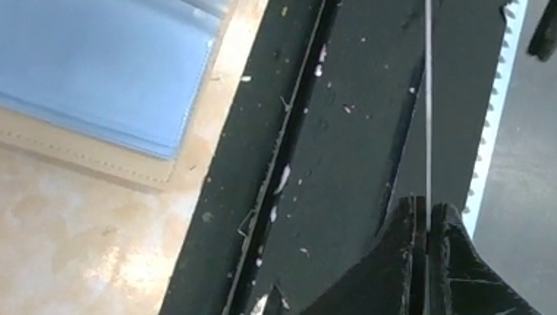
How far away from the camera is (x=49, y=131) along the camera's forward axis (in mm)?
277

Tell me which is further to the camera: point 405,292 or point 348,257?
point 348,257

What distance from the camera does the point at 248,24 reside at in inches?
12.47

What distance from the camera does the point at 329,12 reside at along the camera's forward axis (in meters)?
0.337

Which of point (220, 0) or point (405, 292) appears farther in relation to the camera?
point (220, 0)

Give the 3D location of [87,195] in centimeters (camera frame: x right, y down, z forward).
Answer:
(-7.6, 1.5, 28.6)

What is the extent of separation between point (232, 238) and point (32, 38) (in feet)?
0.393

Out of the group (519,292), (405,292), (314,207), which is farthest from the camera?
(519,292)

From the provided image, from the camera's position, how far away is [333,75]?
0.334 m

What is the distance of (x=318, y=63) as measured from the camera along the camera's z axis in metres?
0.332

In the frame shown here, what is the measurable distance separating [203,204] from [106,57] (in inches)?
3.05

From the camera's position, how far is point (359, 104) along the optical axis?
340mm

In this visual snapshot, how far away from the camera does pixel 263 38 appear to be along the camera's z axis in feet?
1.061

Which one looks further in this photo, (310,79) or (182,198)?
(310,79)

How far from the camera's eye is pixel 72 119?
27.6 cm

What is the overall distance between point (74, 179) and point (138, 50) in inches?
2.33

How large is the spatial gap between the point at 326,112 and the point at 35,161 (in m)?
0.132

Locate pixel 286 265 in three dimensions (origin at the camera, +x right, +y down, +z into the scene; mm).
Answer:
(5, 53, 322)

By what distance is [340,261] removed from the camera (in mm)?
332

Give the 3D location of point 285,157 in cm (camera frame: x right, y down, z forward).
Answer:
(0.4, 0.0, 32.5)

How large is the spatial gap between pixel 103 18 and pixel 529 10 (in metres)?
0.262

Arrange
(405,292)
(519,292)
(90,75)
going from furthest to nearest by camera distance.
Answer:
1. (519,292)
2. (90,75)
3. (405,292)

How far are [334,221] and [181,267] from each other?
7.9cm
